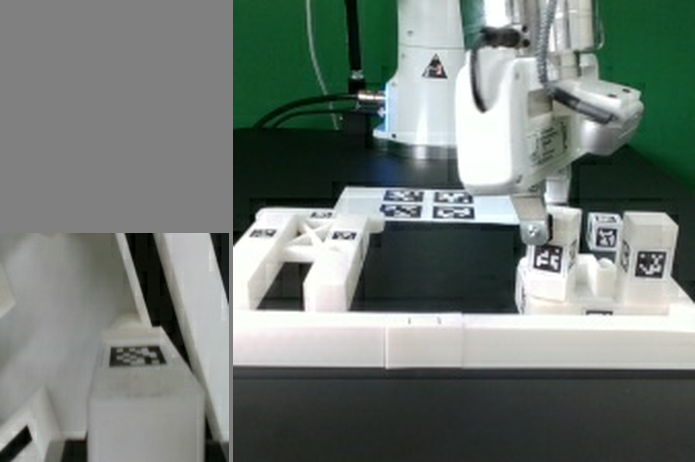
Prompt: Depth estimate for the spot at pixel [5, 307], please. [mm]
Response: 142 mm

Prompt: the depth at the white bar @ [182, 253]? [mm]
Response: 119 mm

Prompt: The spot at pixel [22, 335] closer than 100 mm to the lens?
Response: no

